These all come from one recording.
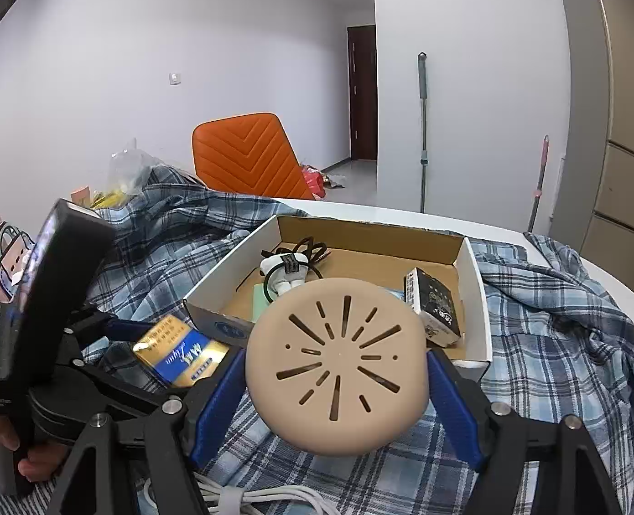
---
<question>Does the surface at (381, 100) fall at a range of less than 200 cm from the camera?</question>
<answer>Yes</answer>
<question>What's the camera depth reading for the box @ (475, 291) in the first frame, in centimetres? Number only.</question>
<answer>21.7</answer>
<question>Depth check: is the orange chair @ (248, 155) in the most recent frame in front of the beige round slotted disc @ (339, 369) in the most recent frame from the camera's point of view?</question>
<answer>No</answer>
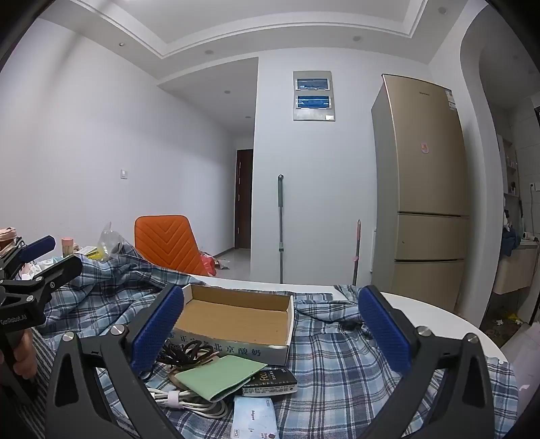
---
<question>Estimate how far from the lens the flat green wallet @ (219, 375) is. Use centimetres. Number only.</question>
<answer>19.4</answer>
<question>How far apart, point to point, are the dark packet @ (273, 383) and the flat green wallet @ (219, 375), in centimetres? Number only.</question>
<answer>6.4</answer>
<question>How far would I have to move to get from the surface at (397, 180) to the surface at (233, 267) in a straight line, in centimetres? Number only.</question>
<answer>277.9</answer>
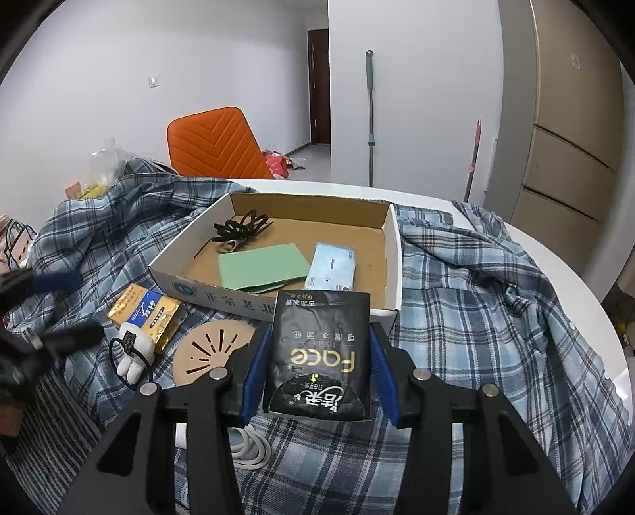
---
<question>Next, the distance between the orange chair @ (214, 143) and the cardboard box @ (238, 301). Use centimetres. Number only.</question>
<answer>87.3</answer>
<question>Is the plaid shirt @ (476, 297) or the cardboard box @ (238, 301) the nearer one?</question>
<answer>cardboard box</answer>
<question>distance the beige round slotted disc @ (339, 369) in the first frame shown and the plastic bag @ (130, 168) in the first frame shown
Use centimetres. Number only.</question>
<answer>37.8</answer>
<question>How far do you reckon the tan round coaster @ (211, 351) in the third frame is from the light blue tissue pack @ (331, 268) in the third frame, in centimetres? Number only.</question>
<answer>12.8</answer>
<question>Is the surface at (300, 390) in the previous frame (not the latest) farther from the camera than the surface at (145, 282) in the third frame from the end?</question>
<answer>No</answer>
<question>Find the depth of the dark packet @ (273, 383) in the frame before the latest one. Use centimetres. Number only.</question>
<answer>18.7</answer>
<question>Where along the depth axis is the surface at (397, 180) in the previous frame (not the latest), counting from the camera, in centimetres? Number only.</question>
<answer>90.7</answer>
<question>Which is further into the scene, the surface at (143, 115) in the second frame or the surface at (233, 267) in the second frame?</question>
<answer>surface at (233, 267) in the second frame</answer>
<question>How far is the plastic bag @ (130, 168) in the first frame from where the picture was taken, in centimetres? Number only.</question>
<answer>31.1</answer>
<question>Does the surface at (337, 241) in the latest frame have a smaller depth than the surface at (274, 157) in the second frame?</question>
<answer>Yes</answer>
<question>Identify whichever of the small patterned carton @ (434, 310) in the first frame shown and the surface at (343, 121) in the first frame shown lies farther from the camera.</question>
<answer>surface at (343, 121) in the first frame shown</answer>
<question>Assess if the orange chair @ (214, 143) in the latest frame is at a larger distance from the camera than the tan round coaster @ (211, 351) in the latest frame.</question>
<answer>Yes</answer>
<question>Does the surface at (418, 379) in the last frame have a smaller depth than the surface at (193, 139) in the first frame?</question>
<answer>Yes</answer>
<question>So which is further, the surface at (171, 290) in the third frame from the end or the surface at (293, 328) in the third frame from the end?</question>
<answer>surface at (171, 290) in the third frame from the end</answer>
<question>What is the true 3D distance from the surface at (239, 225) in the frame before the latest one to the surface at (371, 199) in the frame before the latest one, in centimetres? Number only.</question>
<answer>338.2</answer>
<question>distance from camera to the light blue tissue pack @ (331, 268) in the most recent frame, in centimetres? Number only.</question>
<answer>22.3</answer>
